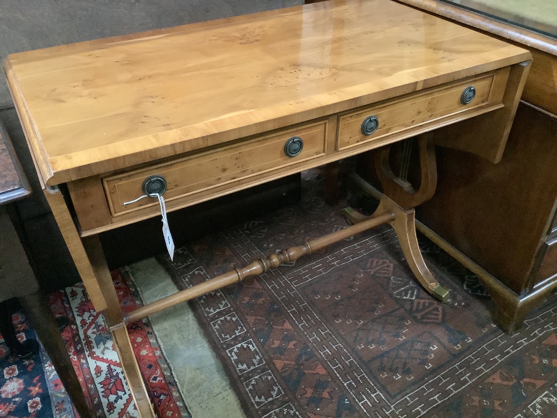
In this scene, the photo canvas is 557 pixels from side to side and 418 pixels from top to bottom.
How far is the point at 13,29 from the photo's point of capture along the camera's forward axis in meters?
1.29

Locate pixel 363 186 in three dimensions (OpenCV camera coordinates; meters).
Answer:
(0.38, -0.10, 2.08)

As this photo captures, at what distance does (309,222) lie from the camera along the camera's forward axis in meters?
2.06

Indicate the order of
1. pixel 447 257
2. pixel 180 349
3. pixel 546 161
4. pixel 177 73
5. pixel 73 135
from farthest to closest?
pixel 447 257
pixel 180 349
pixel 546 161
pixel 177 73
pixel 73 135

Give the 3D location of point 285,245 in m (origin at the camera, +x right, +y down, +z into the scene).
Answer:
(0.03, 0.15, 1.94)

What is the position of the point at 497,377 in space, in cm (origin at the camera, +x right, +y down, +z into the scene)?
(68, 52, 143)

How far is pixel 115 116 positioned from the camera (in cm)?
92

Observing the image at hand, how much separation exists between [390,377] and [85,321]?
106 centimetres

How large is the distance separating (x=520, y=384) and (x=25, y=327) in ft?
5.41

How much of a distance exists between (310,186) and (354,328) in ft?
2.90

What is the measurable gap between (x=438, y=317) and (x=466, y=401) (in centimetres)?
33

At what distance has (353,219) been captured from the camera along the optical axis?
6.63 feet

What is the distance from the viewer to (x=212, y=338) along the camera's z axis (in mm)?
1568

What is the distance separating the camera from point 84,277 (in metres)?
0.95

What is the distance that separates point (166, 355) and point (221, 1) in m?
1.19

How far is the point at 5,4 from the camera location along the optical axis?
1.25m

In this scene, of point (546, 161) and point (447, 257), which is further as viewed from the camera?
point (447, 257)

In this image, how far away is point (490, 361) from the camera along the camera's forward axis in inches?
58.4

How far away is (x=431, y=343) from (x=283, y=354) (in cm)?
50

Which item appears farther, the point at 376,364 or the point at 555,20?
the point at 376,364

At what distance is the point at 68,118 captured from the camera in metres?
0.91

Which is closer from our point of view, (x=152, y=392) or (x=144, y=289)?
(x=152, y=392)

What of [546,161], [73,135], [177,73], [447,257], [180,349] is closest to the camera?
[73,135]
